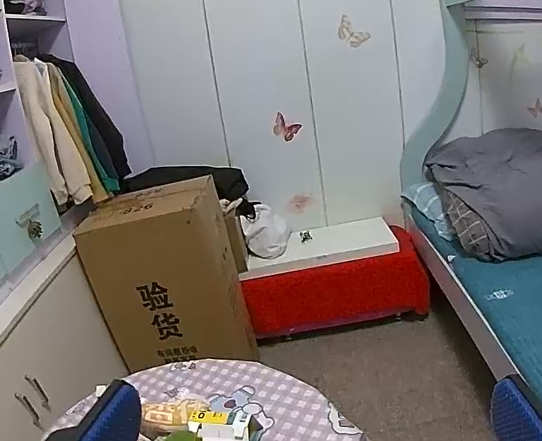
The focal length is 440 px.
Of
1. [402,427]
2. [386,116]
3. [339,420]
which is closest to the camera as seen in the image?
[339,420]

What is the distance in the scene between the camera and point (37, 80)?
1318 millimetres

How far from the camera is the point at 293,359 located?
1780 mm

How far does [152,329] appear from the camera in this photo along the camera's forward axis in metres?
1.427

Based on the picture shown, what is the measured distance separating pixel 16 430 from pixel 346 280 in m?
1.333

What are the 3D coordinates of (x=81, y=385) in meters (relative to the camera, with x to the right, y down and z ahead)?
(-0.598, 0.491, 1.189)

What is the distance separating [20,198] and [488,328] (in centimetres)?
146.4

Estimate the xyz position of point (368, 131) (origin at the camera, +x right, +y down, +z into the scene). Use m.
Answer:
(0.428, -0.402, 1.897)

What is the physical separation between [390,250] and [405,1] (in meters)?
1.096

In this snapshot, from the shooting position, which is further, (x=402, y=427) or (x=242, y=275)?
(x=242, y=275)

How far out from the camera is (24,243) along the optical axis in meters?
1.192

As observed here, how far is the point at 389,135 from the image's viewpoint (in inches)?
74.80

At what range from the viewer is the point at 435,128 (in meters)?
1.859

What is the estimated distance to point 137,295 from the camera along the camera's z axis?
1.377 meters

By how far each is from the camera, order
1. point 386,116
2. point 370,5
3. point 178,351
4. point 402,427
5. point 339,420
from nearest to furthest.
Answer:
point 339,420, point 402,427, point 178,351, point 370,5, point 386,116

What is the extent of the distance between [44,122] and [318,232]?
1.263 m

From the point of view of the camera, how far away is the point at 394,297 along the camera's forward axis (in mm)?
1778

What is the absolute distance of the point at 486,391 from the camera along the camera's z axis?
1349 mm

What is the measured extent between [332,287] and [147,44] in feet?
4.338

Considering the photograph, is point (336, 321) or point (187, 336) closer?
point (187, 336)

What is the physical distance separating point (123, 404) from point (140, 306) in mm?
1376

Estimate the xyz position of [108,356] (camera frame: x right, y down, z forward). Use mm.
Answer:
(-584, 464, 1412)

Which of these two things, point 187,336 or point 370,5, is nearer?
point 187,336
